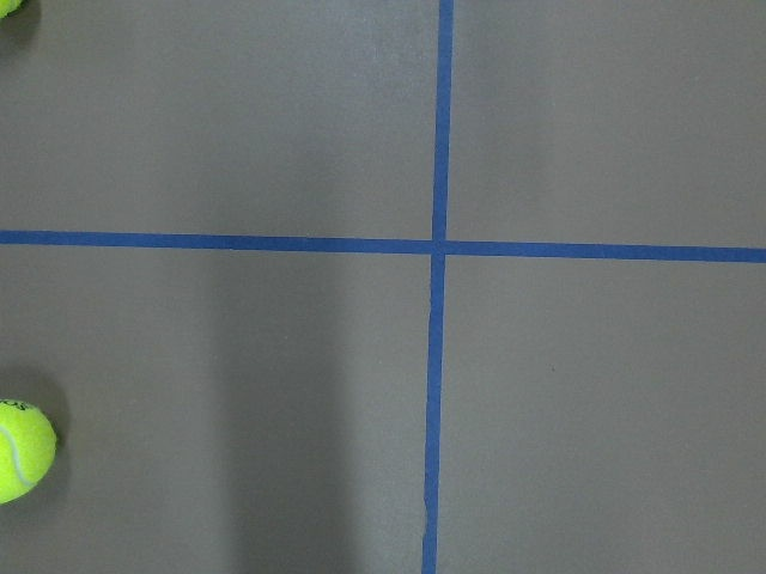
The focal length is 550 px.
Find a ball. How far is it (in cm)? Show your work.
Location: (28, 435)
Edges: (28, 403), (28, 490)
Span in pixels = 490 − 403 = 87 px
Actual span ≈ 5.7 cm
Depth = focal length × actual span ÷ span in pixels = 550 × 5.7 ÷ 87 = 36.0 cm
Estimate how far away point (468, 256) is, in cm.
39.5
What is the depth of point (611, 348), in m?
0.392
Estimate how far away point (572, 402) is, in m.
0.393
